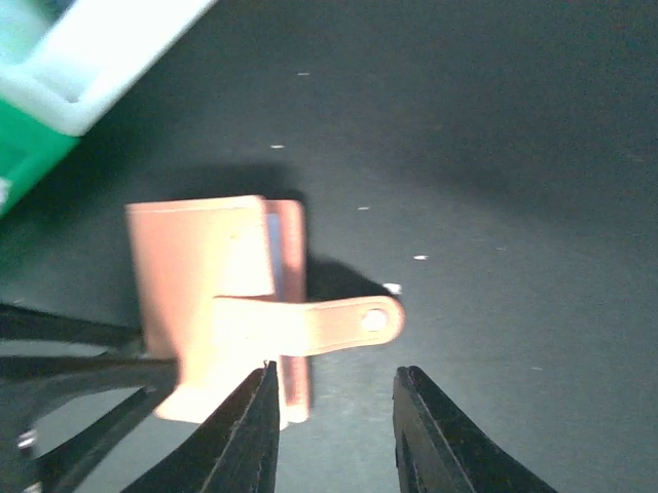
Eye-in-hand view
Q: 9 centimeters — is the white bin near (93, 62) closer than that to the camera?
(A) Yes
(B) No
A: (B)
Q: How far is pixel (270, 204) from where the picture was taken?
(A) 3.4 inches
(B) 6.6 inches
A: (B)
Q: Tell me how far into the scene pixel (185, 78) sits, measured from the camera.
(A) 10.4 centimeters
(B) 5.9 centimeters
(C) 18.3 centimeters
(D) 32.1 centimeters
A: (C)
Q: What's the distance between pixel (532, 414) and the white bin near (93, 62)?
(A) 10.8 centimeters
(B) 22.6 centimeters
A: (B)
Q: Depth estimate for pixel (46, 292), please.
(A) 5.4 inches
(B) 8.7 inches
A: (B)
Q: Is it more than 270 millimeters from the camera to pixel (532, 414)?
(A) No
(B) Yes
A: (A)
